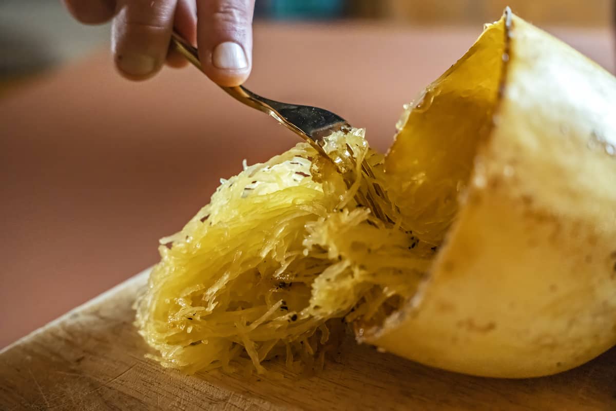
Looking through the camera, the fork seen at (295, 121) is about 26.6 cm away.
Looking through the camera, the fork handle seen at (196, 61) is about 29.2 cm away.
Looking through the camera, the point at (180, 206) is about 38.6 cm away.
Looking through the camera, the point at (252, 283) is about 26.2 cm away.
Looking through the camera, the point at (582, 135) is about 21.7 cm away.
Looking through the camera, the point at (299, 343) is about 25.9 cm away.
